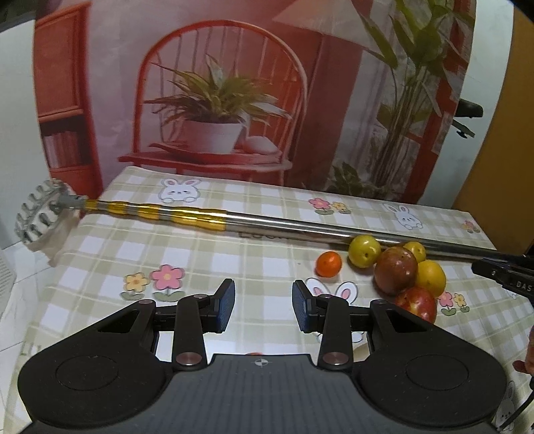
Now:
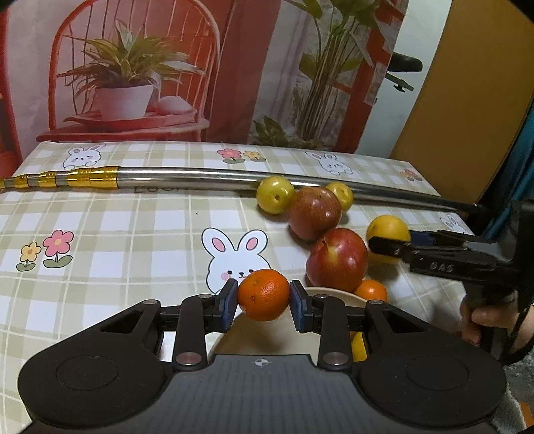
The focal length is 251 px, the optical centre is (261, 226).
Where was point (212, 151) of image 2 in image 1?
[304, 200]
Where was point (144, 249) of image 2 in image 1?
[256, 293]
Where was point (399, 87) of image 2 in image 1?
[462, 133]
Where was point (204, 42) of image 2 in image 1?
[292, 87]
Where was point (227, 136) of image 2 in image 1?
[307, 178]
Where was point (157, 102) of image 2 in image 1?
[244, 141]
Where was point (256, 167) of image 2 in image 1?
[344, 221]
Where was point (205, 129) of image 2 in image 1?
[288, 170]
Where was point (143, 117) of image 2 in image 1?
[230, 153]
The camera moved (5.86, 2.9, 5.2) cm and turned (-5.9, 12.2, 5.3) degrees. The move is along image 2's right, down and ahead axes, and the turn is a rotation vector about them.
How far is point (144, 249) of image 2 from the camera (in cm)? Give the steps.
Match in image 1: (256, 293)
Lens distortion: too large to triangulate
Depth by eye ~ 23.9 cm
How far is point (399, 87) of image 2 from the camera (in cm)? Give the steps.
Match in image 1: (462, 133)
Lens distortion: too large to triangulate
Depth by eye ~ 78.7 cm
